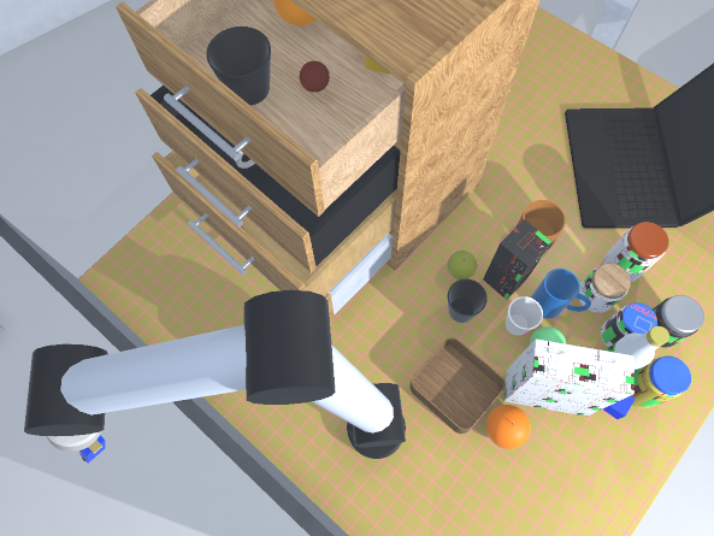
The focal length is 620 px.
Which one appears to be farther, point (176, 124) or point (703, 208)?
point (703, 208)

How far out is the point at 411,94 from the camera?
77.0 centimetres

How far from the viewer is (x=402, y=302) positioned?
1280 mm

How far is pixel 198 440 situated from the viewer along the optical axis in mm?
2076

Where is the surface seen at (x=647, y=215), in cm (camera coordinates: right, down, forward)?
(62.2, -11.4, 133.3)

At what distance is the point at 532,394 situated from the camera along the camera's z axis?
43.49 inches

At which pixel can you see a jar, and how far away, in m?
[660, 382], 1.071 m

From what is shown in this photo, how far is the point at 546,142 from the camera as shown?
142.0 centimetres

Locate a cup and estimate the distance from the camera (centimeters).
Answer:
(466, 300), 127.6 centimeters

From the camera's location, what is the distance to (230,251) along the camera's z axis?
4.365 ft

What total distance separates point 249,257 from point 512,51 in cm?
55.1

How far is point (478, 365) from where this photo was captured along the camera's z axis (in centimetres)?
121.0

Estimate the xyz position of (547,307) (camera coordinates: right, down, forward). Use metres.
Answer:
(0.371, 0.077, 1.212)

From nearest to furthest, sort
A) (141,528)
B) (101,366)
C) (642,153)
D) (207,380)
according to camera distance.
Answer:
(207,380)
(101,366)
(642,153)
(141,528)

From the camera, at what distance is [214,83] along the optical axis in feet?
2.53

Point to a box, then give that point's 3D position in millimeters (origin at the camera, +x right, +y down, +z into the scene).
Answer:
(568,377), at (336, 174, 988)

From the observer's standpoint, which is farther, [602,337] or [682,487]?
[682,487]

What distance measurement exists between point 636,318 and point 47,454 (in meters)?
1.88

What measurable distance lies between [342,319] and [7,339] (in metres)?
1.56

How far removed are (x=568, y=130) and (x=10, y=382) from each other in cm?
198.6
